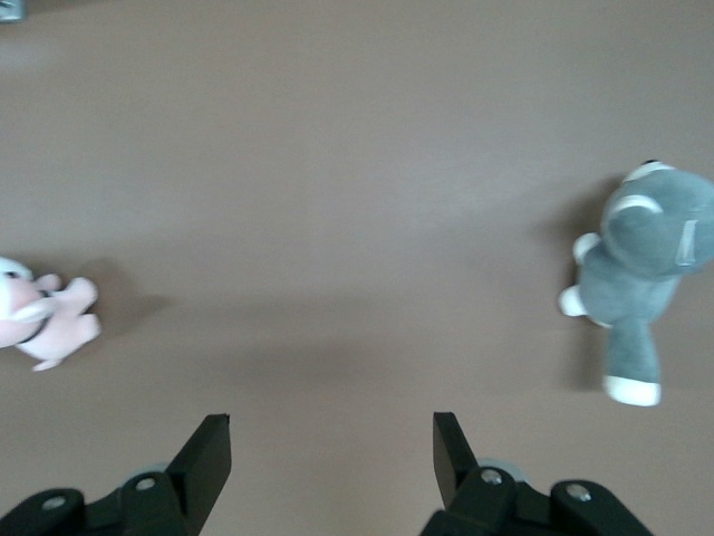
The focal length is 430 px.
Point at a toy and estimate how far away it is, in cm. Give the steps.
Pixel: (655, 240)
Edge pixels: (607, 349), (674, 169)
Size in pixels = sqrt((674 - 607)**2 + (349 - 169)**2) = 192 px
Real size ~ 21.1 cm
Depth = focal length * real size / size in pixels = 430 * 21.1 / 192 = 47.3 cm
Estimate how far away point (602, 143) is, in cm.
56.3
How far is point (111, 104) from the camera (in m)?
0.619
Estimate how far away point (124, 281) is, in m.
0.638
